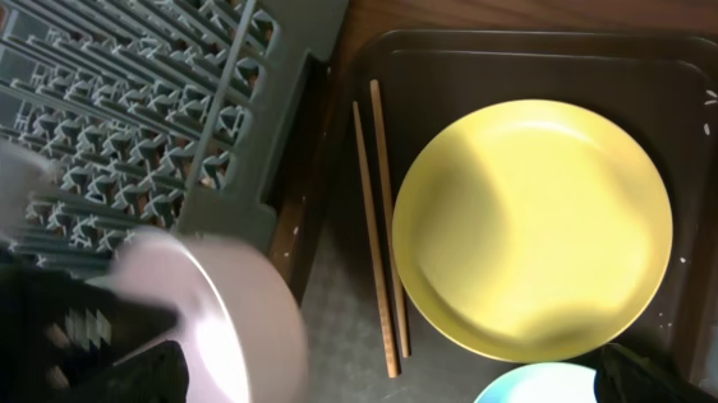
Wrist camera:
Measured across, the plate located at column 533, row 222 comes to 188 mm.
